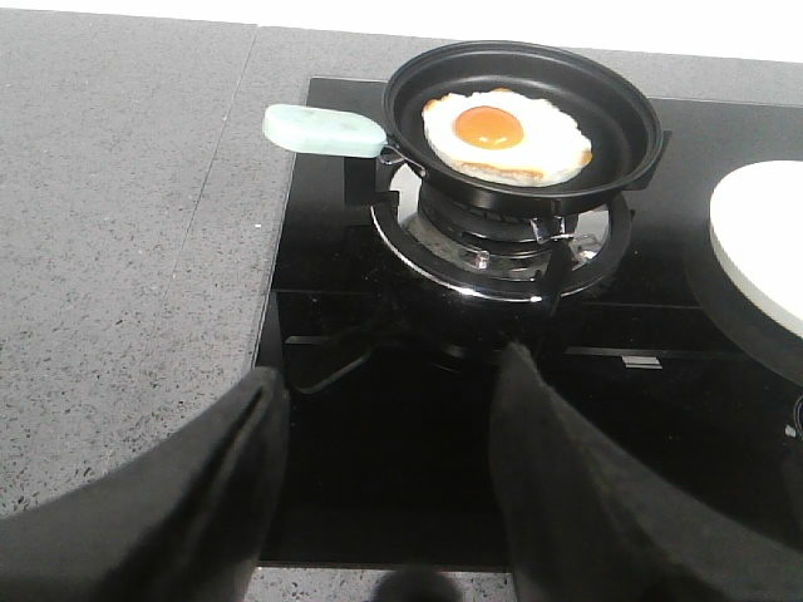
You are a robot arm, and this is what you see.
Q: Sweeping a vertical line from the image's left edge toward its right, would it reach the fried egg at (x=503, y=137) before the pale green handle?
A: no
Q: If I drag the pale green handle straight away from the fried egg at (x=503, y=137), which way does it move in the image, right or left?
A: left
